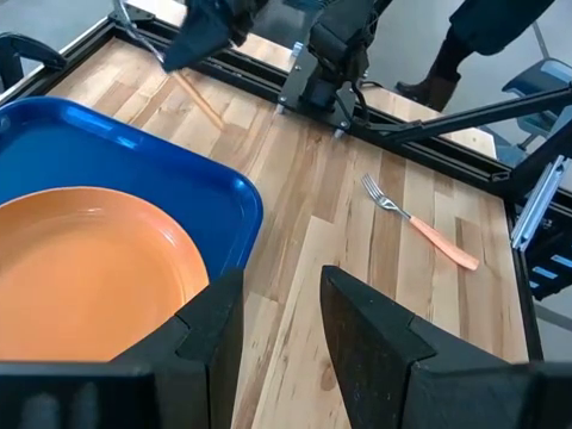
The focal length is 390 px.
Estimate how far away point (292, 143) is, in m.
0.614
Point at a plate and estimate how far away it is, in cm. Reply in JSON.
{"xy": [60, 279], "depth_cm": 38.9}
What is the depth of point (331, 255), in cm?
50.5
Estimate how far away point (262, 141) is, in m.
0.600
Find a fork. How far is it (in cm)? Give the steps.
Pixel: (461, 257)
Edge pixels: (362, 181), (474, 268)
Size in pixels = sqrt((474 - 362)**2 + (268 - 181)**2) = 142 px
Physical size ~ 20.1 cm
Depth = focal length * physical size / size in pixels = 390 * 20.1 / 142 = 55.2 cm
